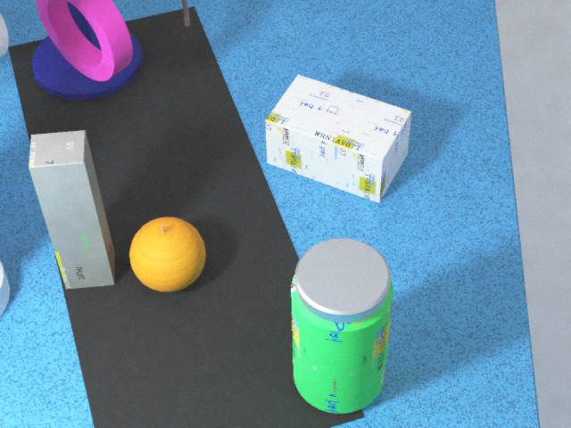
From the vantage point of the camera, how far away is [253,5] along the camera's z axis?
4.177ft

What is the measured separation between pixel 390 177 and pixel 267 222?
0.444 feet

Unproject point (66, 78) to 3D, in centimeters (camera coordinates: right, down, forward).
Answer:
(-24.5, -15.2, 117.6)

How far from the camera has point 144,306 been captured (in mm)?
991

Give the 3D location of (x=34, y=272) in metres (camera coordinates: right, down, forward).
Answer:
(-0.244, 0.057, 1.021)

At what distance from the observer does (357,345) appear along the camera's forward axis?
82.8 cm

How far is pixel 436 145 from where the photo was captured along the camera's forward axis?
1.12 metres

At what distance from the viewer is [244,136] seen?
1.13 m

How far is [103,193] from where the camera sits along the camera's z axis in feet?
3.55

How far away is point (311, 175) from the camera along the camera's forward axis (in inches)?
42.75

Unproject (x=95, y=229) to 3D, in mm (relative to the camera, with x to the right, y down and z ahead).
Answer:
(-170, 14, 942)

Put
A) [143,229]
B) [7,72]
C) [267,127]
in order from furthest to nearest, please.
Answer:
[7,72], [267,127], [143,229]

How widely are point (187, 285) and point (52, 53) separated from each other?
0.38 meters

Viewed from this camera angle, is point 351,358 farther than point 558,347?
No

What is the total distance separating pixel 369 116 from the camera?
105.7 cm

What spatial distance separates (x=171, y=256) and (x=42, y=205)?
0.12 m

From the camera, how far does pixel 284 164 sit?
1094 mm

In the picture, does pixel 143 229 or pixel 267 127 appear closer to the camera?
pixel 143 229

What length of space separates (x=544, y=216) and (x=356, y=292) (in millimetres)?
1294

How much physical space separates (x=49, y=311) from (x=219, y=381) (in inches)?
7.16

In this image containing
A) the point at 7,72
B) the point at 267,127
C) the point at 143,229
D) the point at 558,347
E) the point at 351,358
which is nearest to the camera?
the point at 351,358

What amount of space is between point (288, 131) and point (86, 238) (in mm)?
235

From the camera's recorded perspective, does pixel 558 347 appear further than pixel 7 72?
Yes
